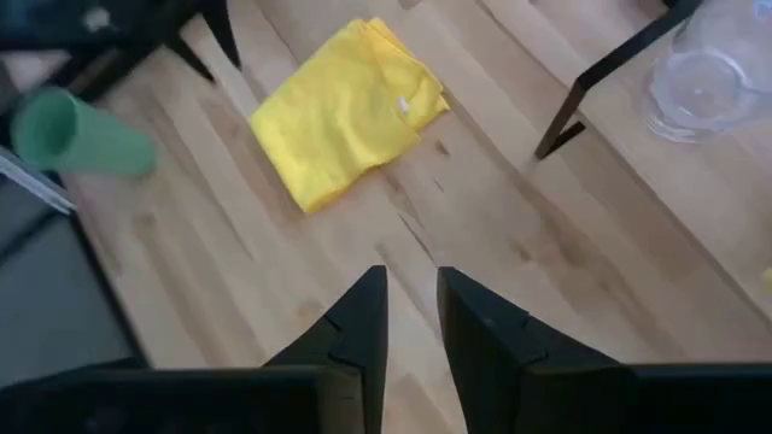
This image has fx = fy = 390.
The z-distance from the camera to the green cup at x=52, y=121 is 17.7 inches.
The estimated width of the cloth at x=339, y=121 is 8.3 inches.
The real-world distance between the cloth at x=339, y=121 and the green cup at x=52, y=121 is approximately 13.1 inches.
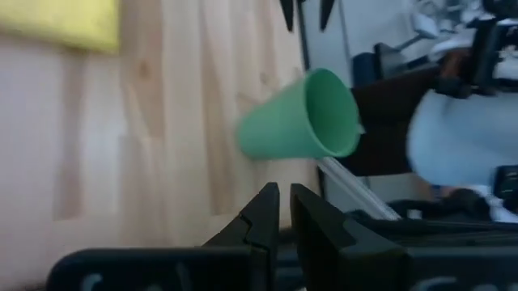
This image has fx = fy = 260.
The z-distance from the camera to the green cup at x=303, y=125 is 8.8 inches.
The estimated width of the green cup at x=303, y=125 is 2.8 inches.
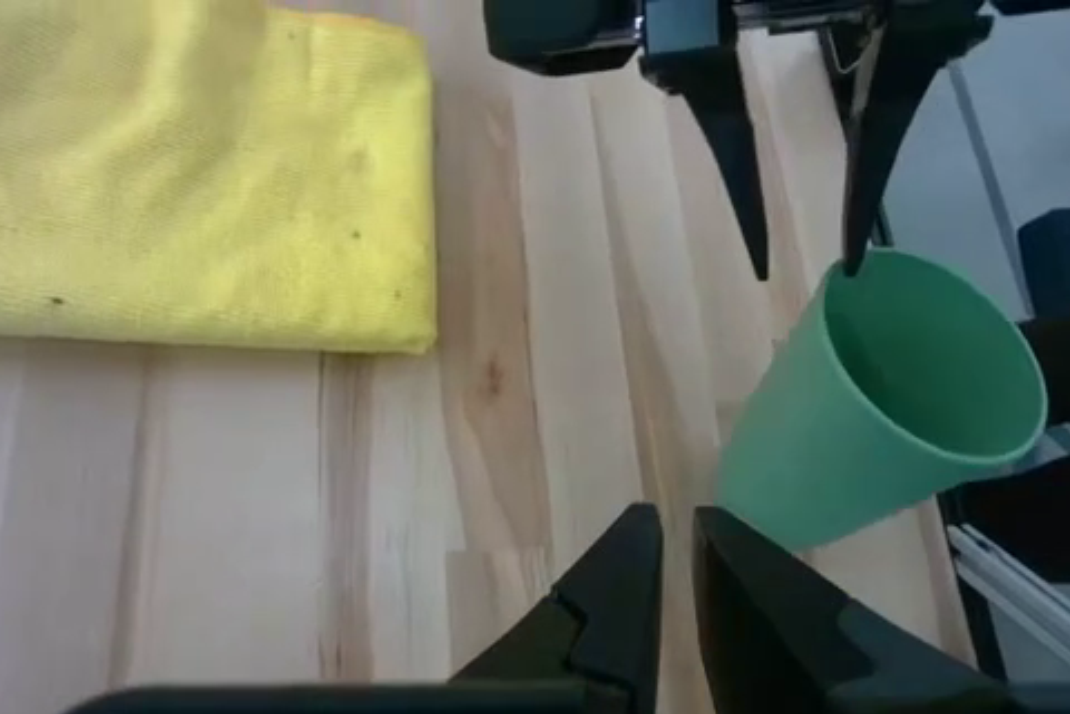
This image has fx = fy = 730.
The z-distance from the camera to the cloth at x=163, y=152 is 9.7 inches.
